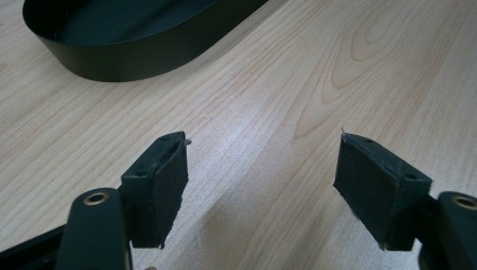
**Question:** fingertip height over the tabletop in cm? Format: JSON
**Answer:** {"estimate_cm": 1.8}

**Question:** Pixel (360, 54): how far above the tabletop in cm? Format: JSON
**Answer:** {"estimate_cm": 0.0}

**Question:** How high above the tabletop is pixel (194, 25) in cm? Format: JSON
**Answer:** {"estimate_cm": 2.3}

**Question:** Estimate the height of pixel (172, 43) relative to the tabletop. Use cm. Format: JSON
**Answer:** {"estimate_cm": 1.9}

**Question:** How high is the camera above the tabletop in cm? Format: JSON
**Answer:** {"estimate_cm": 11.9}

